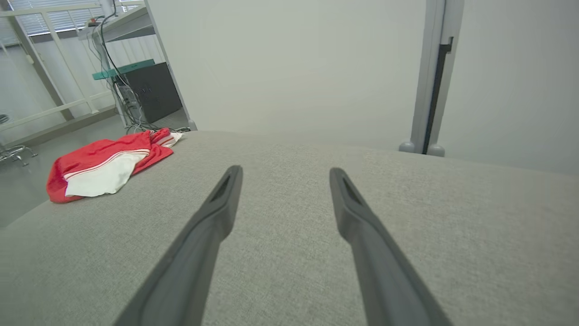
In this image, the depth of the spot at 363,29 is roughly fifty-two centimetres.
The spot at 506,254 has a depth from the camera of eighteen centimetres.
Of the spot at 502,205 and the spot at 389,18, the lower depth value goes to the spot at 502,205.
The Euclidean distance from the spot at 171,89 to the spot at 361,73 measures two hundred five centimetres.
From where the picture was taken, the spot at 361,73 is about fifty-seven centimetres away.
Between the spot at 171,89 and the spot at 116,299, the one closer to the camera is the spot at 116,299.
